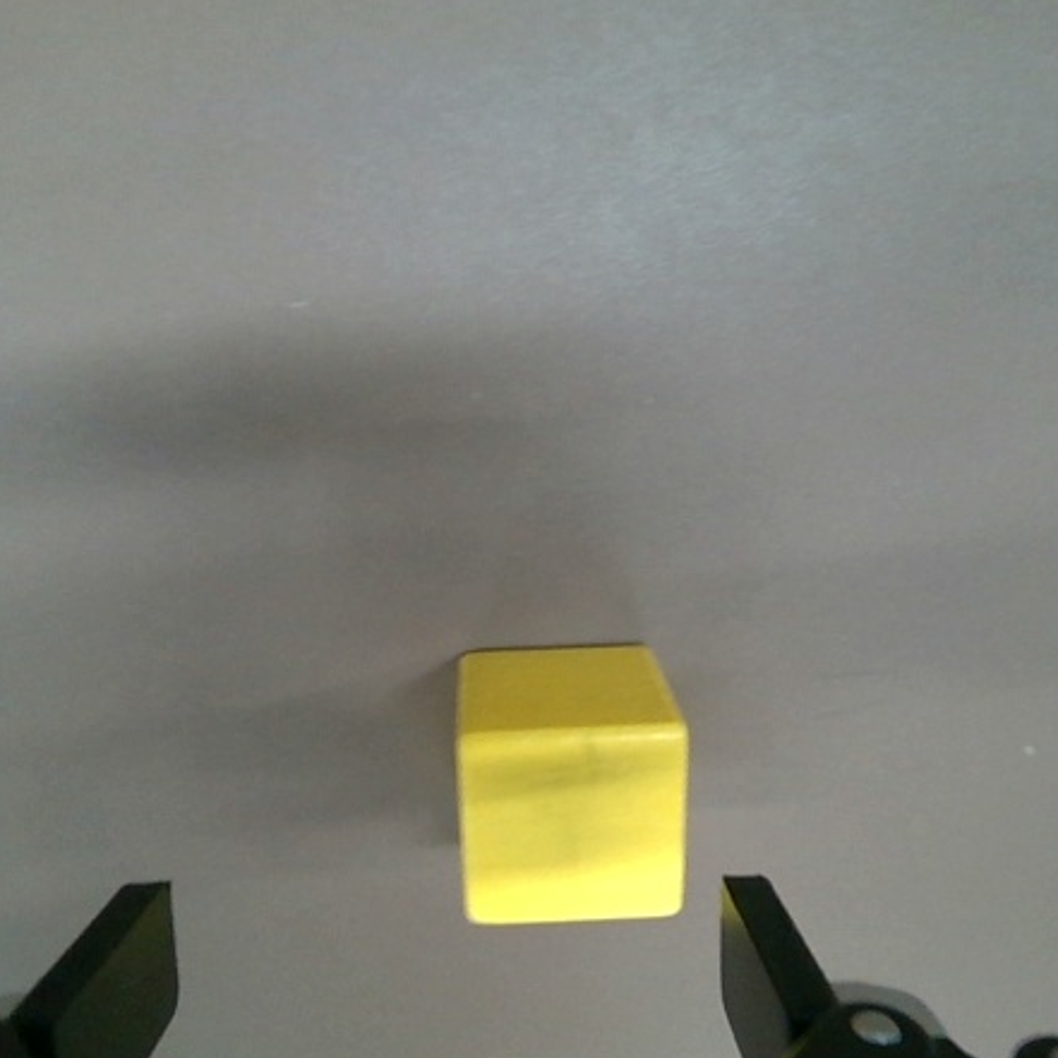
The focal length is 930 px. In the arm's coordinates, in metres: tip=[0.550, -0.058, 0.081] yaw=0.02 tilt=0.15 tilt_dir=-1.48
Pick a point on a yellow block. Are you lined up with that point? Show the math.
Yellow block: at (569, 735)
Going straight down, the gripper lands at: (456, 780)
Offset right in the image ≈ 0.025 m
Offset up in the image ≈ 0.009 m
Image right, in the arm's axes = (cos(yaw), sin(yaw)) = (cos(0.02), sin(0.02)) = (1.000, 0.020)
Image up, in the arm's axes = (-sin(yaw), cos(yaw)) = (-0.020, 1.000)
Move = offset right * image right + offset up * image up = 0.025 * (1.000, 0.020) + 0.009 * (-0.020, 1.000) = (0.025, 0.009) m
Target = tip + move = (0.550, -0.058) + (0.025, 0.009) = (0.575, -0.049) m
Distance to move = sqrt(0.025^2 + 0.009^2) = 0.027 m
Lined up (within 0.02 m)? 0.027 >= 0.02, so no
